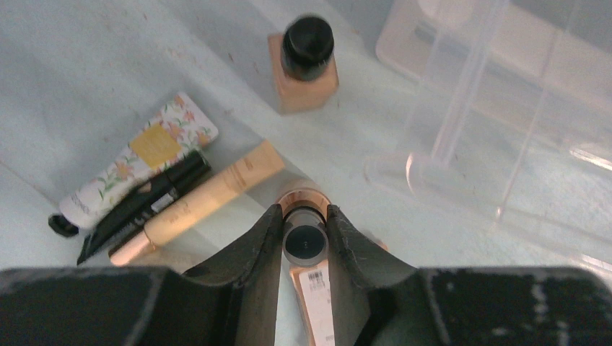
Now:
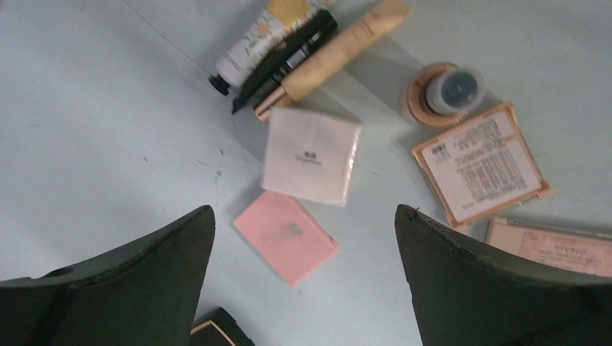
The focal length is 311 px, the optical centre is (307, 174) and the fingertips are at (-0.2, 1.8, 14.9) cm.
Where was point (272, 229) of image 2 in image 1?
out of view
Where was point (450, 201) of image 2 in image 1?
[315, 329]
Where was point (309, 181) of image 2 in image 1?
out of view
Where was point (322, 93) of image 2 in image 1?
[194, 233]
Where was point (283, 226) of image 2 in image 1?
out of view
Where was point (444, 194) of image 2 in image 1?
[310, 321]
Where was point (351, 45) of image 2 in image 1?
[223, 193]
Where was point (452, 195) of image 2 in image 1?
[318, 323]
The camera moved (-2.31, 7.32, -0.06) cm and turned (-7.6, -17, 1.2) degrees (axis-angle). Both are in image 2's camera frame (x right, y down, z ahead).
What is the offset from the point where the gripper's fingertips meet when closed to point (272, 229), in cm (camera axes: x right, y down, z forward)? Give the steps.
Same point in image 1: out of view, so can't triangulate
Depth by eye ≈ 25.1 cm
Right of the camera = (x - centre x) × depth / focal length = (272 - 307) × 25.1 / 311 = -2.8 cm
Down from the camera = (y - centre y) × depth / focal length = (229 - 174) × 25.1 / 311 = 4.4 cm
Offset = (right, down, depth) - fingertips = (-2.8, 4.4, 25.1) - (-0.2, 1.8, 14.9) = (-2.6, 2.6, 10.2) cm
If I closed now, would that point be between the fingertips? no
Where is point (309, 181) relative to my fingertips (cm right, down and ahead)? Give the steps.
Same point in image 1: out of view, so can't triangulate
Depth by eye ≈ 20.0 cm
Right of the camera = (x - centre x) × depth / focal length = (309 - 307) × 20.0 / 311 = 0.1 cm
Down from the camera = (y - centre y) × depth / focal length = (181 - 174) × 20.0 / 311 = 0.5 cm
Offset = (right, down, depth) - fingertips = (0.1, 0.5, 20.0) - (-0.2, 1.8, 14.9) = (0.3, -1.3, 5.1) cm
If I closed now, would that point be between the fingertips? no
